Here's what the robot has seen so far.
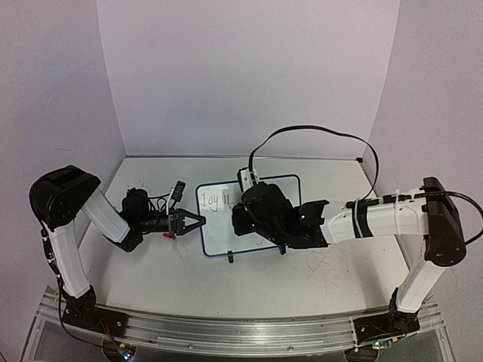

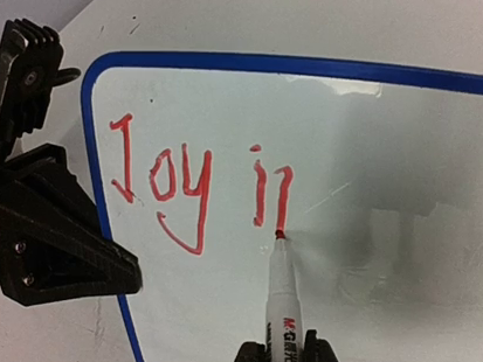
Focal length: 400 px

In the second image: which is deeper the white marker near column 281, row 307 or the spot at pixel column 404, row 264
the spot at pixel column 404, row 264
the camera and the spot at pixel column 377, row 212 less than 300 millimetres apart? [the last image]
yes
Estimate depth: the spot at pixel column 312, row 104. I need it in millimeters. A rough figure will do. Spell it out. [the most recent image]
one hundred eighteen millimetres
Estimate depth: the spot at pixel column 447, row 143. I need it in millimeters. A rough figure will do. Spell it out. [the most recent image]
one hundred eight millimetres
